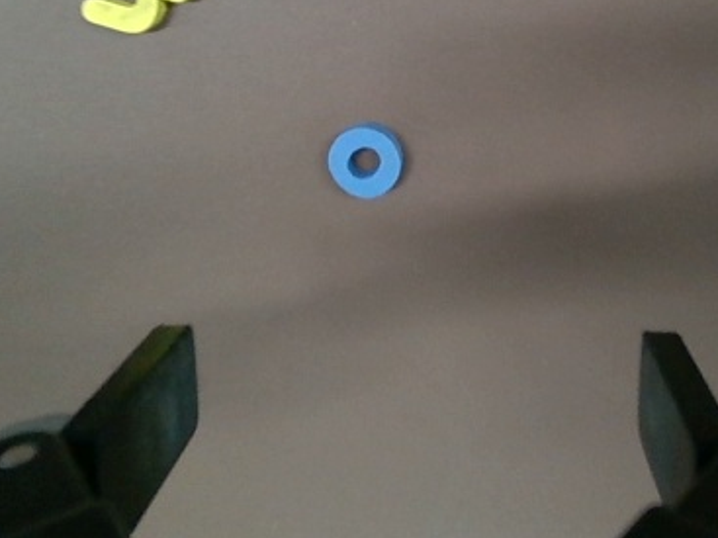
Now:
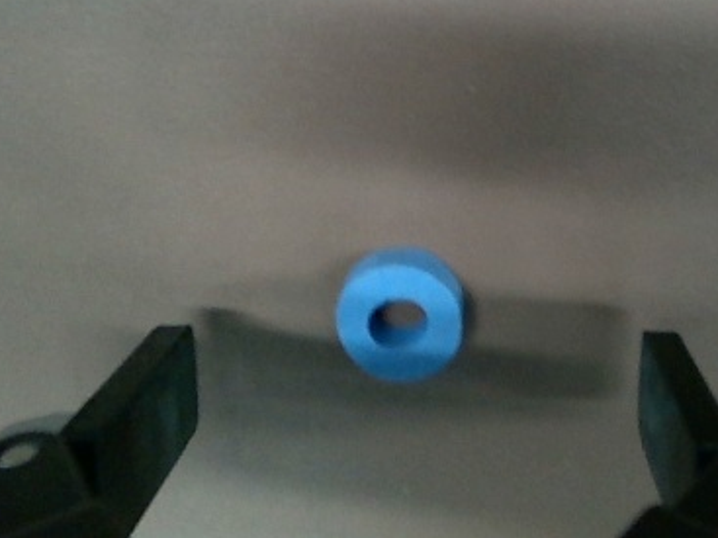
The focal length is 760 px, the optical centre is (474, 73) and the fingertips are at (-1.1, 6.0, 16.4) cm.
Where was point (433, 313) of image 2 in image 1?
[377, 151]
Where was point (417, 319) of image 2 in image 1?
[375, 160]
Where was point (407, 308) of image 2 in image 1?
[367, 156]
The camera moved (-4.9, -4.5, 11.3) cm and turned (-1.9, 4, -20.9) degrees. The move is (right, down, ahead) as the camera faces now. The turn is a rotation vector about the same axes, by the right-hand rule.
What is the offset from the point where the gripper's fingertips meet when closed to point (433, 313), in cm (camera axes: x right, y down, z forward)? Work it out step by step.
Match in image 1: (377, 151)
Lens distortion: small
With the camera's turn undone = (377, 151) rotated by (1.9, -4, 20.9) degrees = (307, 77)
Parallax in y = 77 - 313 = -236 px
Pixels from centre = 77 - 73 = 4 px
Depth = (focal length * move down - pixels from centre * move ahead) / parallax = (760 * (-4.5) - 4 * 11.3) / (-236) = (-3420 - 45.2) / (-236) = -3465.2 / (-236) = 14.7 cm
Right of the camera = (x - centre x) * depth / focal length = (433 - 474) * 14.7 / 760 = -0.8 cm
Down from the camera = (y - centre y) * depth / focal length = (313 - 73) * 14.7 / 760 = 4.6 cm
Offset = (right, down, depth) - fingertips = (-0.8, 4.6, 14.7) - (-1.1, 6.0, 16.4) = (0.3, -1.4, -1.7) cm
Is that point where the fingertips would close? maybe
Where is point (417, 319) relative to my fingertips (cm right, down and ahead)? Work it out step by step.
Match in image 1: (375, 160)
Lens distortion: small
With the camera's turn undone = (375, 160) rotated by (1.9, -4, 20.9) degrees = (302, 85)
Parallax in y = 85 - 319 = -234 px
Pixels from centre = 85 - 73 = 12 px
Depth = (focal length * move down - pixels from centre * move ahead) / parallax = (760 * (-4.5) - 12 * 11.3) / (-234) = (-3420 - 135.6) / (-234) = -3555.6 / (-234) = 15.2 cm
Right of the camera = (x - centre x) * depth / focal length = (417 - 474) * 15.2 / 760 = -1.1 cm
Down from the camera = (y - centre y) * depth / focal length = (319 - 73) * 15.2 / 760 = 4.9 cm
Offset = (right, down, depth) - fingertips = (-1.1, 4.9, 15.2) - (-1.1, 6.0, 16.4) = (0.0, -1.1, -1.2) cm
Is that point where the fingertips would close? maybe
